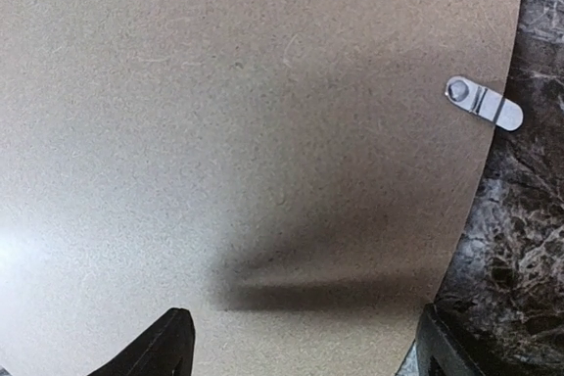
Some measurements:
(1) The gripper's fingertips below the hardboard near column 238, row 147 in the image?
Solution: yes
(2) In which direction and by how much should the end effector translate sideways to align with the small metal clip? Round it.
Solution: right 5cm
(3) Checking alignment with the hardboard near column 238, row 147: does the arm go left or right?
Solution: left
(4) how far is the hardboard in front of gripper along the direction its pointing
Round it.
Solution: 3cm
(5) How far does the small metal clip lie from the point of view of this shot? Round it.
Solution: 8cm
